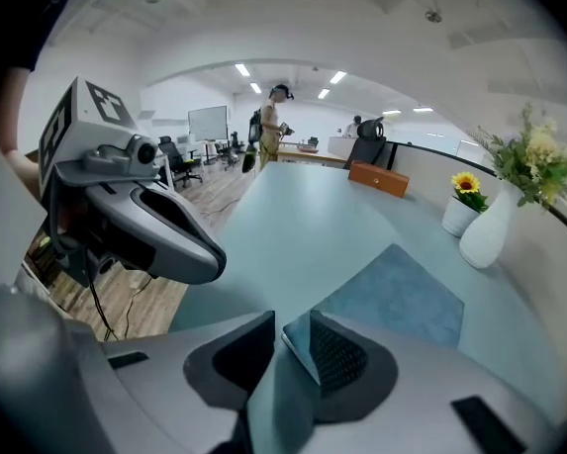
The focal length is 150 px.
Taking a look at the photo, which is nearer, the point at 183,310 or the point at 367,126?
the point at 183,310

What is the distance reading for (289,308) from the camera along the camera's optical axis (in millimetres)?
133

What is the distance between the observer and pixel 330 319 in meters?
0.082

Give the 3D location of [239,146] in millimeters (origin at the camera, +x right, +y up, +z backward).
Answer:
(-1522, 2785, -4829)

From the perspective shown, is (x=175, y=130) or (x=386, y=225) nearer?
(x=386, y=225)

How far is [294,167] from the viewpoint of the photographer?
684mm

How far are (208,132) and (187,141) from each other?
1.970 ft

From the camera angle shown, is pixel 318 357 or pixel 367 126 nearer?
pixel 318 357

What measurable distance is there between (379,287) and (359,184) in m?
0.517

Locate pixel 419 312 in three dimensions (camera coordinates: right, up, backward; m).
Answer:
(0.144, -0.089, -0.108)

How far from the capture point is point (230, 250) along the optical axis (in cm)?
19.9

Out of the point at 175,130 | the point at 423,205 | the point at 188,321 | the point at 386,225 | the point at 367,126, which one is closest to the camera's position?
the point at 188,321

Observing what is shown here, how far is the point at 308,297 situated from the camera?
0.470 feet

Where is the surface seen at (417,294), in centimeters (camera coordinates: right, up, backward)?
(15.6, -7.7, -12.6)

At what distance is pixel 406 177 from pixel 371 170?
0.158 metres

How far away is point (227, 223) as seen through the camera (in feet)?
0.848

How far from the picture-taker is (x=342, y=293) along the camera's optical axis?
4.99 inches

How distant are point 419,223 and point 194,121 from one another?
16.024 feet

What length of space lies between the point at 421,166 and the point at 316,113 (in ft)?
16.467

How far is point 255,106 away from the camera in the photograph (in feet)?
14.102

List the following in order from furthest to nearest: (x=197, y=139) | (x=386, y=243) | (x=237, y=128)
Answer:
(x=237, y=128) → (x=197, y=139) → (x=386, y=243)

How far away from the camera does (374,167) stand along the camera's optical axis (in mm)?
578

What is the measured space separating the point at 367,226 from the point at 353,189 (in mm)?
251
